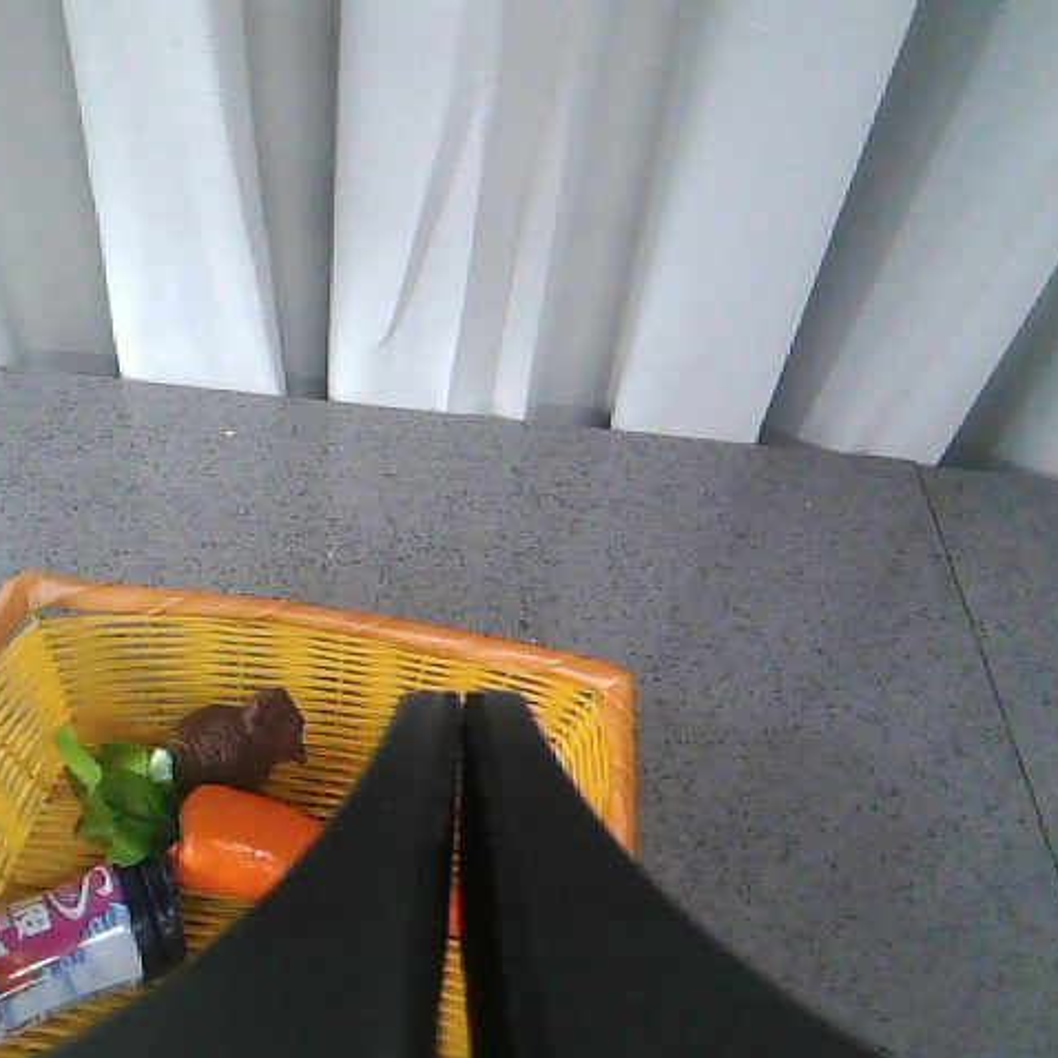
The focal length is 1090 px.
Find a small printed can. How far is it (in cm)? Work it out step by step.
Location: (40, 952)
Edges: (49, 890), (89, 996)
Span in the image = sqrt((89 - 49)^2 + (996 - 890)^2) = 113 px
Actual span: about 4.1 cm
Distance = focal length * actual span / span in the image = 1090 * 4.1 / 113 = 39.5 cm
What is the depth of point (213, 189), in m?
0.573
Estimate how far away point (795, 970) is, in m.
0.480
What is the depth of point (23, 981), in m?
0.397
